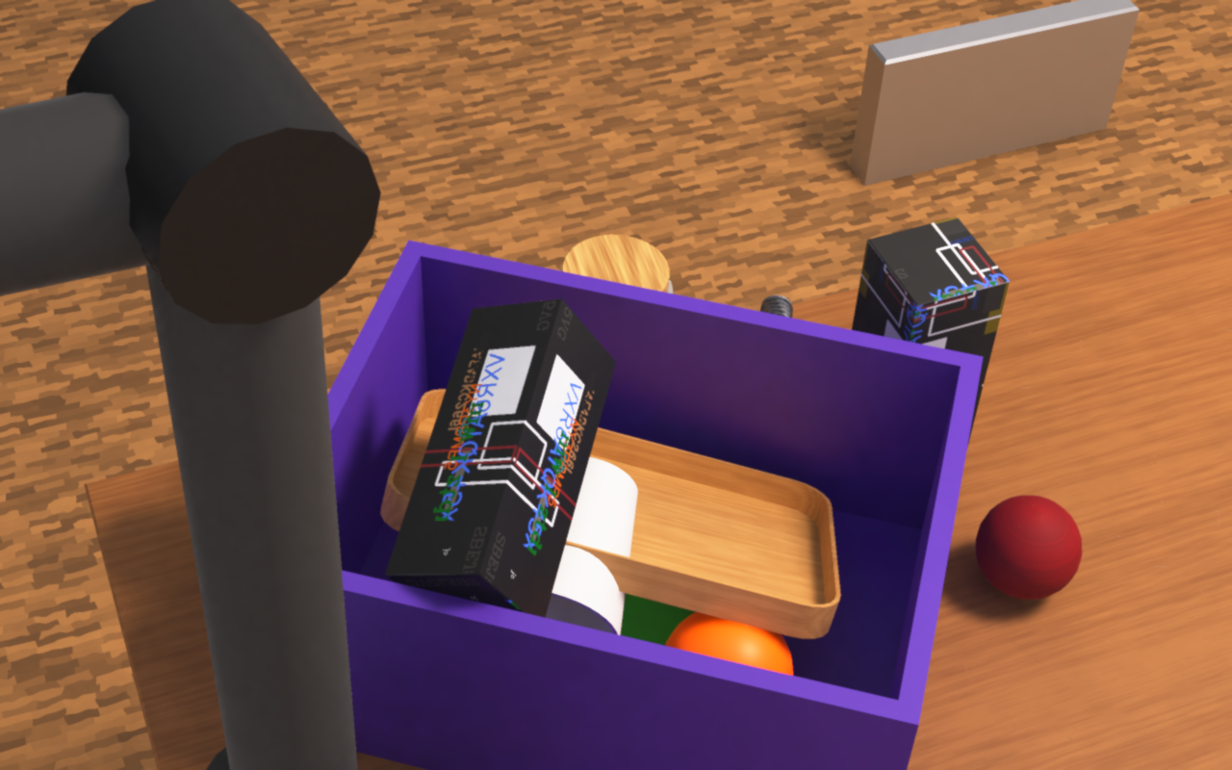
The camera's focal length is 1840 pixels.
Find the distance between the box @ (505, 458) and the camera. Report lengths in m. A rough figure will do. 1.1 meters
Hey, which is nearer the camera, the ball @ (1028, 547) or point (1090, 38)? the ball @ (1028, 547)
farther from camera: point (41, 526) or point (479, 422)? point (41, 526)
